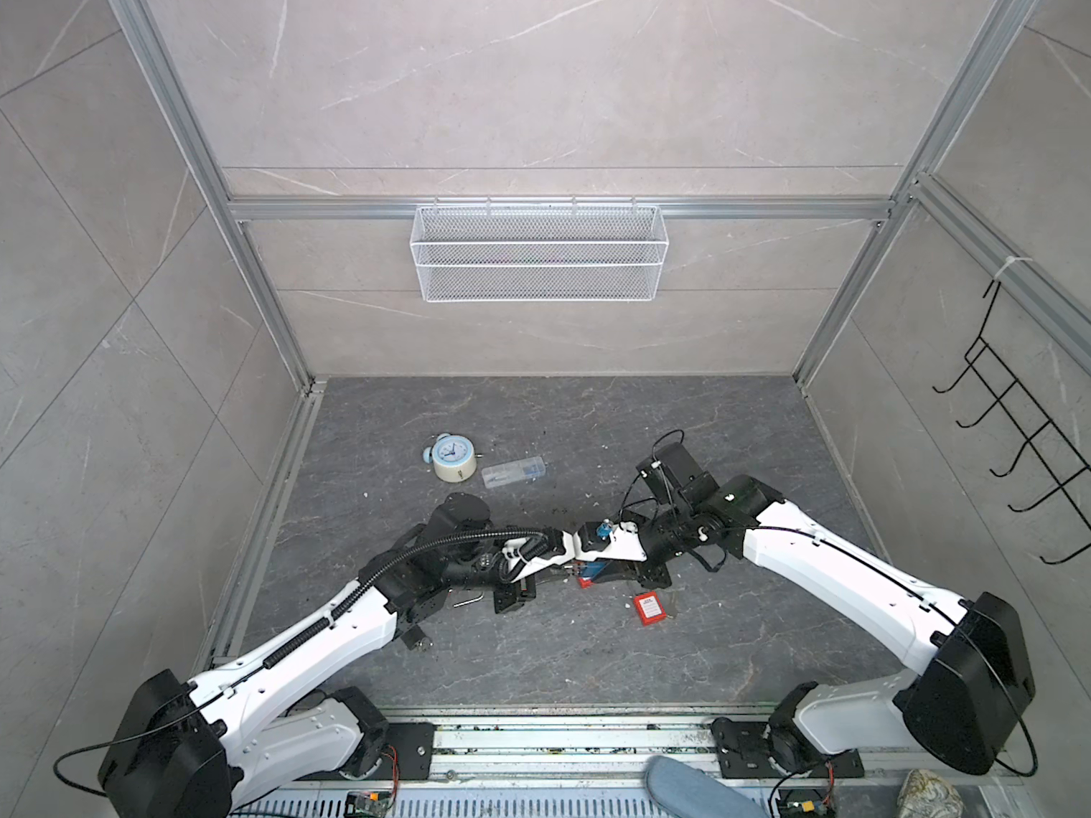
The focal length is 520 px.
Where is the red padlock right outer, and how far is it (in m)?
(649, 608), 0.876 m
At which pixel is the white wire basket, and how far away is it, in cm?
(587, 261), 95.6 cm
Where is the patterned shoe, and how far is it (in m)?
(925, 798), 0.689 m
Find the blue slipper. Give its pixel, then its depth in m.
(690, 796), 0.695 m
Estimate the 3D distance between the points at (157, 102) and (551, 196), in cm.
61.9
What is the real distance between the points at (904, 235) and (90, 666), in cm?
144.0
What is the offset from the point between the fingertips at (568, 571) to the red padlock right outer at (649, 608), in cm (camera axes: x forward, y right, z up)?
14.6, 14.5, -10.4
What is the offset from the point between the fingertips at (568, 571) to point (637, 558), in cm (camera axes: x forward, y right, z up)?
-6.2, 8.2, 3.4
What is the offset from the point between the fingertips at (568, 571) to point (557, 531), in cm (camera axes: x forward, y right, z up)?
-10.0, -2.1, 7.7
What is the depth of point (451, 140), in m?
0.860
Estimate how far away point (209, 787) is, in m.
0.402
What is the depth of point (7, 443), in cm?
56.5
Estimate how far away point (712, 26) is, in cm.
74.4
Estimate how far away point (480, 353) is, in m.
1.221
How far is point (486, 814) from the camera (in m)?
0.705
